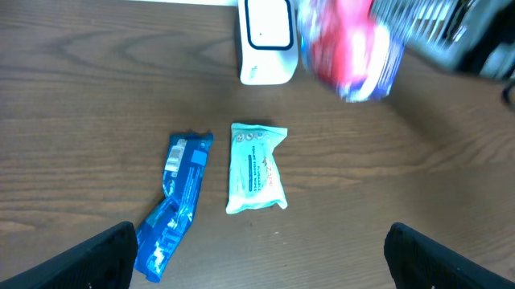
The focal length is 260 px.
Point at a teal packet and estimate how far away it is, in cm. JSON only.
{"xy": [256, 192], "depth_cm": 34.2}
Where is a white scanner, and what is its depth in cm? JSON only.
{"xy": [265, 31], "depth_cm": 38.6}
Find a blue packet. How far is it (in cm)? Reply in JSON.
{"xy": [162, 231], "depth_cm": 30.5}
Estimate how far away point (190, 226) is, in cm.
34.4
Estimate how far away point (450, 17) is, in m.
0.176
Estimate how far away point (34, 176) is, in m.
0.321
